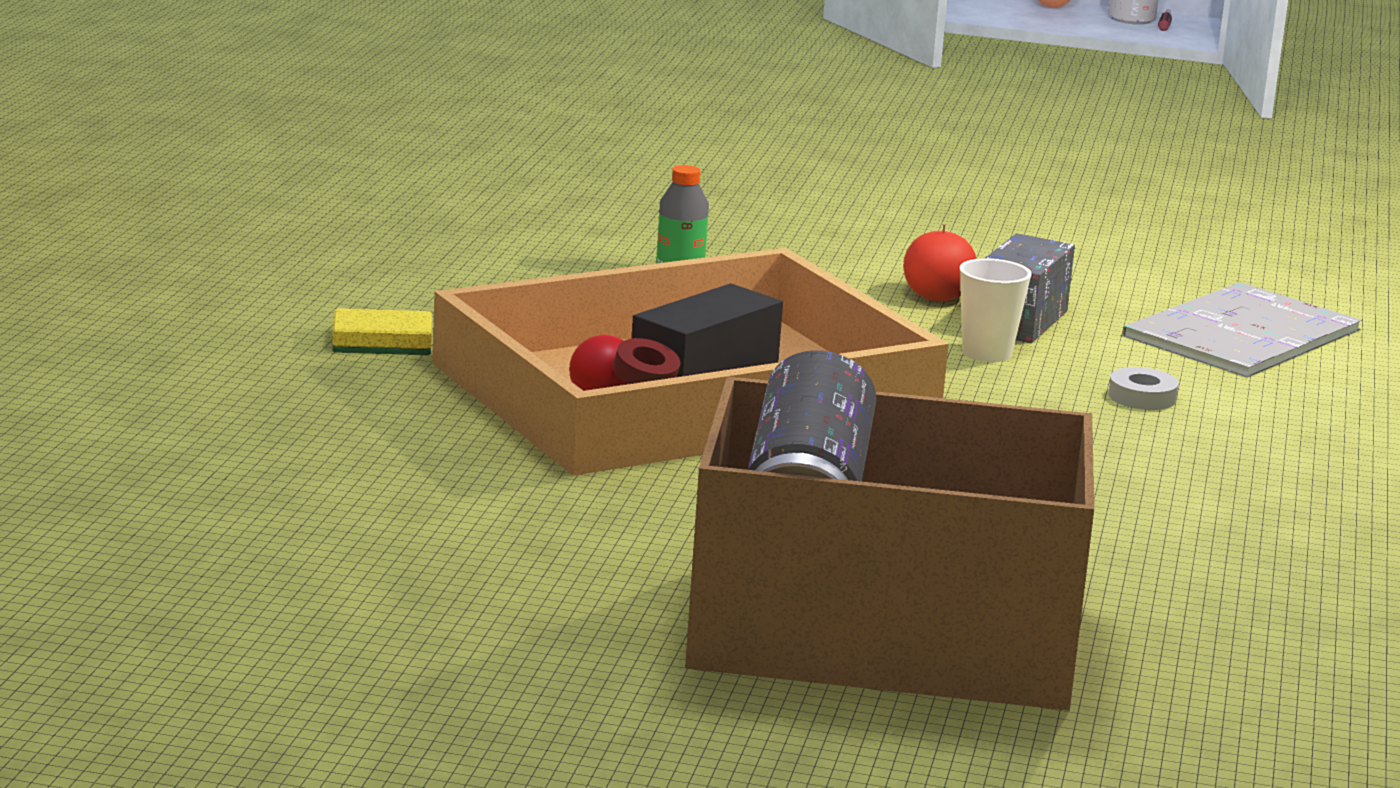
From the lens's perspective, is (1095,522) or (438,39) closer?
(1095,522)

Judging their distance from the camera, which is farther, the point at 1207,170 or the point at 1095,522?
the point at 1207,170

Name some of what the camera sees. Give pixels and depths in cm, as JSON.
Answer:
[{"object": "bottle", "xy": [683, 218], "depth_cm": 310.8}, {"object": "jar", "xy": [815, 418], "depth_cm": 226.1}]

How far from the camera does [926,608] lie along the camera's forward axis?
224.8cm

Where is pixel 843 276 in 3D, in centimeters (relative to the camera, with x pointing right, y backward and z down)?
(15.6, -319.7, -12.8)

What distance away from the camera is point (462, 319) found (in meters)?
2.80

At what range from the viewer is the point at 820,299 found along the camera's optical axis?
2966 mm

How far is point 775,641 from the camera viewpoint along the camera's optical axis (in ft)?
7.46

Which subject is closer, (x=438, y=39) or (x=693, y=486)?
(x=693, y=486)

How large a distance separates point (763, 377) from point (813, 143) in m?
1.01

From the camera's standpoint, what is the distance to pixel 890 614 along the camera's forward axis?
2.25m

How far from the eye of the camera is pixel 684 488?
2623 mm

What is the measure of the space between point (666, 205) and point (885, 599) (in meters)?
0.95

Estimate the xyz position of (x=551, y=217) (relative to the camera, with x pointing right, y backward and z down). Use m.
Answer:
(-0.168, -3.324, -0.200)

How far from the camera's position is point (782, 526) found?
223.8cm

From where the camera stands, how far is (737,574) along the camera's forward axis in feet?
7.40

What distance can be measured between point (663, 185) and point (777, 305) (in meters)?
0.64

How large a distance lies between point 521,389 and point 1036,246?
0.67 meters
